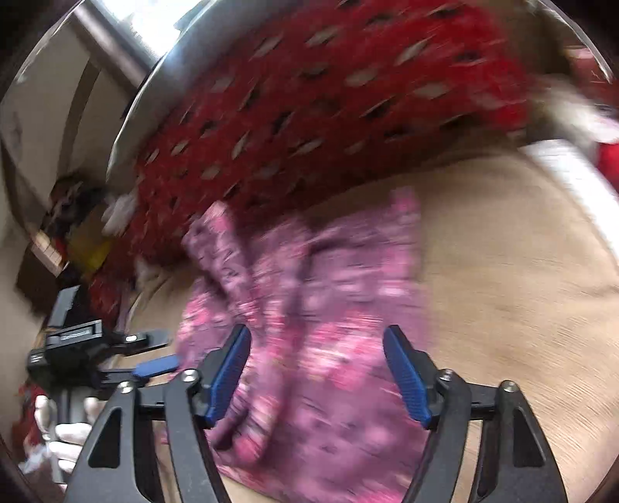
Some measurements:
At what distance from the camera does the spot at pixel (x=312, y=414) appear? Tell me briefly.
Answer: Depth: 13.1 centimetres.
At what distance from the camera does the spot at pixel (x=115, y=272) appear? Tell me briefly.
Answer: Depth: 74.9 centimetres.
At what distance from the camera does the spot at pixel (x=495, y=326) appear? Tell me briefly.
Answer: Depth: 11.5 centimetres.
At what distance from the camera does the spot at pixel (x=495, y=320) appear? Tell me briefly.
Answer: Depth: 11.6 centimetres.
